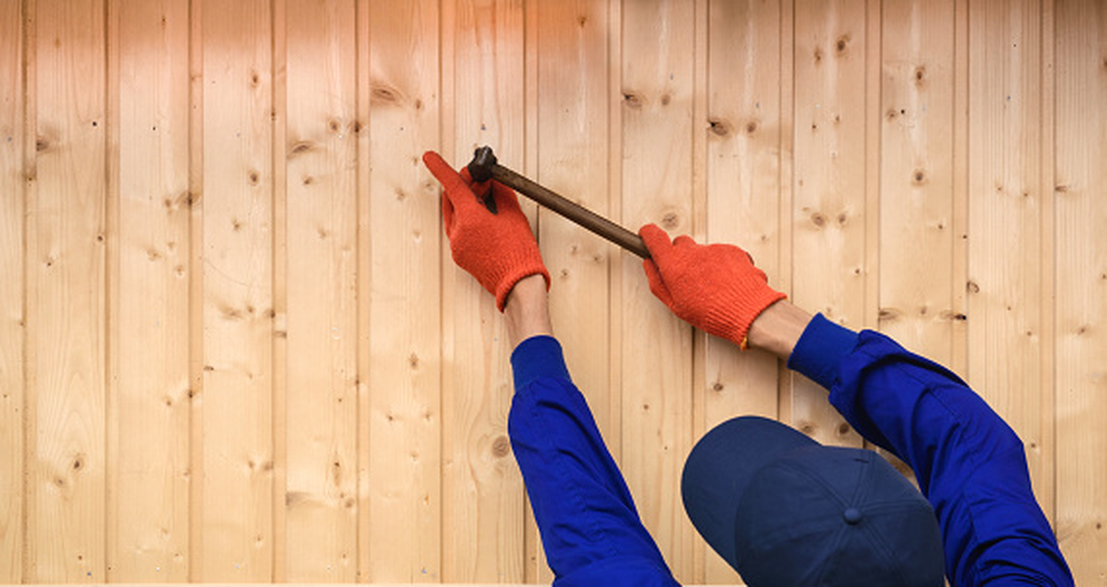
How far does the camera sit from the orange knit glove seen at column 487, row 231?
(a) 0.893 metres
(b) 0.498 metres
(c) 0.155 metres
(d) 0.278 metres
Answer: (a) 0.893 metres
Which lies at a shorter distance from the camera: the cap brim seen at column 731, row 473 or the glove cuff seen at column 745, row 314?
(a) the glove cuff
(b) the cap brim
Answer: (b) the cap brim
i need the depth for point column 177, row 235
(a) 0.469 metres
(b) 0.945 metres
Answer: (b) 0.945 metres
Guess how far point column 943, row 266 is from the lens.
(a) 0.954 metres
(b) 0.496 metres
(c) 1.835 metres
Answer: (a) 0.954 metres
